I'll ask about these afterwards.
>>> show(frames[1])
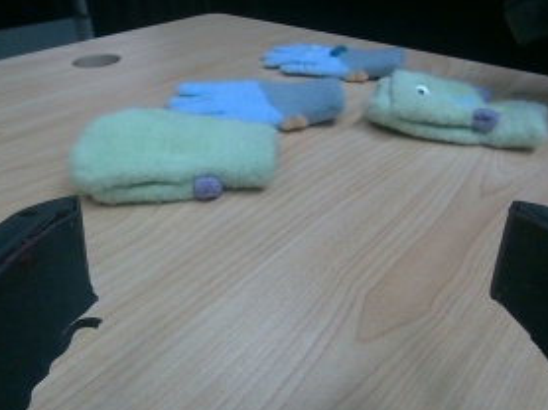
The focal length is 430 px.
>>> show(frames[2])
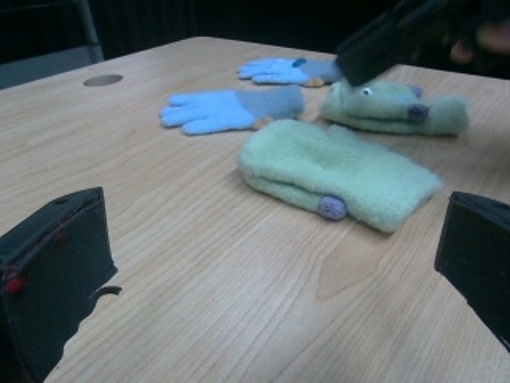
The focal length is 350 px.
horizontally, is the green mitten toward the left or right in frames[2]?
right
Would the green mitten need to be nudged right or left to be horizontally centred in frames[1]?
right
